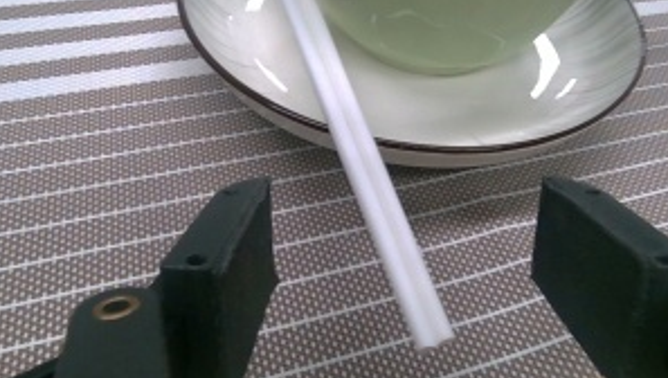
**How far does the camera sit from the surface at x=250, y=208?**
8.6 cm

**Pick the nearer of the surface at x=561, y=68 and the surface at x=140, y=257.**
the surface at x=140, y=257

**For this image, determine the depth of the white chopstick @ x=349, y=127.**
13.0 cm

